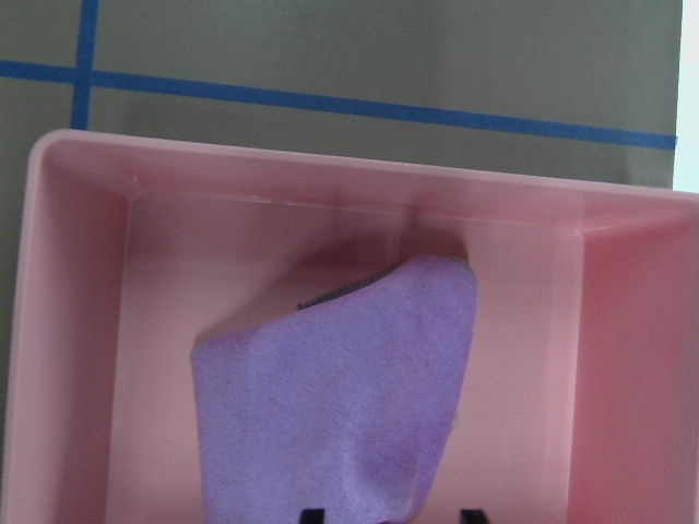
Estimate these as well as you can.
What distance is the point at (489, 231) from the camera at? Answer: 33.2 cm
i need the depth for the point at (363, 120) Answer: 32.8 cm
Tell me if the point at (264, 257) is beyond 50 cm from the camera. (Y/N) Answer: N
